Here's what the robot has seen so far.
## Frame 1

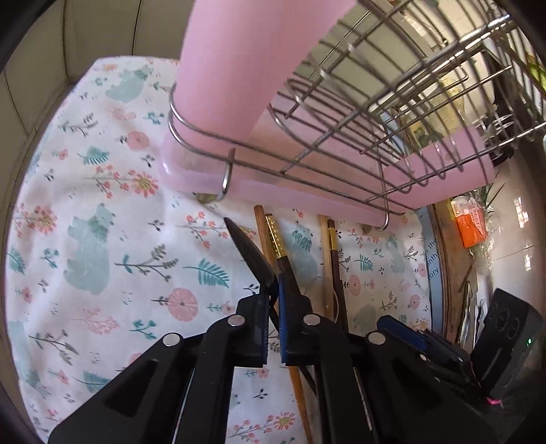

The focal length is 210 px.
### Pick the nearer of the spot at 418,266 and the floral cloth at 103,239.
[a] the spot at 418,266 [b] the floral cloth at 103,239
b

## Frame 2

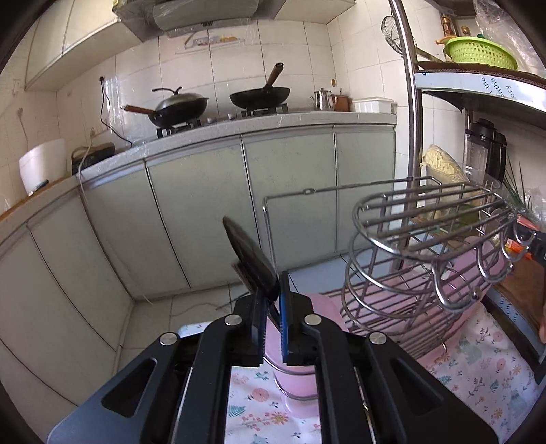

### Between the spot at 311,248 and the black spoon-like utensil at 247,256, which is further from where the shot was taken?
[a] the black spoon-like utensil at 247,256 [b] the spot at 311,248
b

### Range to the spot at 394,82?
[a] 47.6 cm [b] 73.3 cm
b

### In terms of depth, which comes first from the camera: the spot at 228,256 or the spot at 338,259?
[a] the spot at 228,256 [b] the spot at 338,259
a

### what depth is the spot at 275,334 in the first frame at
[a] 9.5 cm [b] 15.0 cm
b

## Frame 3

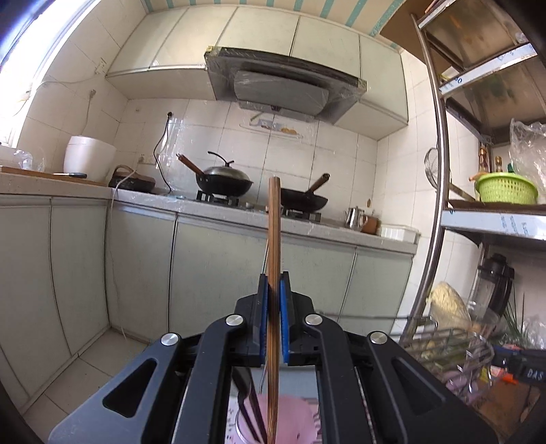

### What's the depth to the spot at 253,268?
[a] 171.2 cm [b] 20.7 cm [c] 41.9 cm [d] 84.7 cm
d

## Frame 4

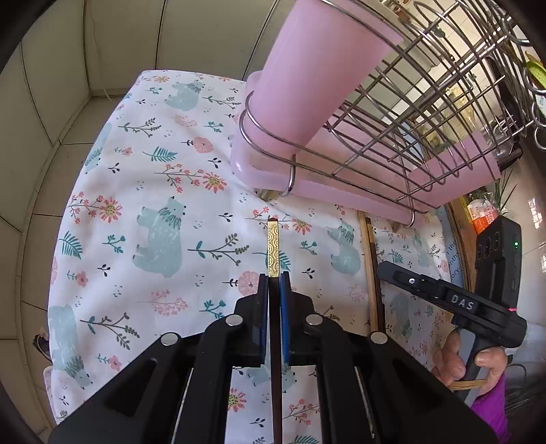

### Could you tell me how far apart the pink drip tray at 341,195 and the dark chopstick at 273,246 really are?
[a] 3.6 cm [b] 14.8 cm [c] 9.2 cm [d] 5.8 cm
c

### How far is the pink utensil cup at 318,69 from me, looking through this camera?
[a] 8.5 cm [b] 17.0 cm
a

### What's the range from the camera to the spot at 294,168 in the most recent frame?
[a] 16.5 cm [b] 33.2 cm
a

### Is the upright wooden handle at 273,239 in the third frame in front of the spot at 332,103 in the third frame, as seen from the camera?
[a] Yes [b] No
a

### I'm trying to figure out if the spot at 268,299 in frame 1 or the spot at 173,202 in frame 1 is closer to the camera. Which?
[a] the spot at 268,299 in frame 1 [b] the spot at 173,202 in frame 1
a

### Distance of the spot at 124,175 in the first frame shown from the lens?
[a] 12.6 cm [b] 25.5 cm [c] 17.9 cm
a

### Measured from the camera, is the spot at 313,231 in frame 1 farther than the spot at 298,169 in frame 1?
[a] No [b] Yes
b

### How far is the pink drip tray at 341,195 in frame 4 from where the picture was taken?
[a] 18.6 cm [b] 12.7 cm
a

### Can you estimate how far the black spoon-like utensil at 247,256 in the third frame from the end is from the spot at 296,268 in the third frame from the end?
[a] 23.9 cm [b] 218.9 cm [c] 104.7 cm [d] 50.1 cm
c

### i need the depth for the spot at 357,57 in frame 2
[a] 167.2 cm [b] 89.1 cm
b

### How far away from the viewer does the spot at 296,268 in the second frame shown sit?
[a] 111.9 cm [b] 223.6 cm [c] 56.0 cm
a

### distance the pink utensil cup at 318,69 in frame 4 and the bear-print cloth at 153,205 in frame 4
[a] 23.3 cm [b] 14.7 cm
b

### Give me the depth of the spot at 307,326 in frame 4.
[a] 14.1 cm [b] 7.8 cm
b

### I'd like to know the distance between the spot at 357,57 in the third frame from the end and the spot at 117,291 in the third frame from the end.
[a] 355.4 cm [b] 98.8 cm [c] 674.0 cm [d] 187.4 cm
d

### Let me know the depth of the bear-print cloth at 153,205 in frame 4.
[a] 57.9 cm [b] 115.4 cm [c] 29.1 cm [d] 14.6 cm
d

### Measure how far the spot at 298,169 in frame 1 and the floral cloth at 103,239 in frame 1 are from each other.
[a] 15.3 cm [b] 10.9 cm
a

